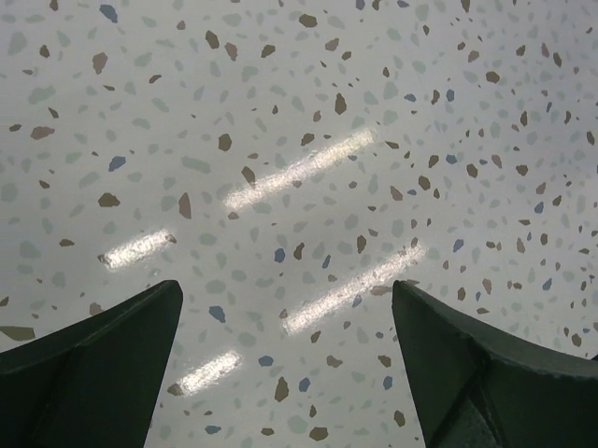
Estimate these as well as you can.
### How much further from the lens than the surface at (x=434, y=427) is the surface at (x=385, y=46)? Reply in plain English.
by 33.8 centimeters

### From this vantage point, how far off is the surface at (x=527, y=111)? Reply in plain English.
Roughly 48.5 centimeters.

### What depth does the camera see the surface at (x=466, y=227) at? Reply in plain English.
It's roughly 45.6 centimeters from the lens.

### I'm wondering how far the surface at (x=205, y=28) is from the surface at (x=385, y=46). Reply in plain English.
Estimated: 21.1 centimeters.

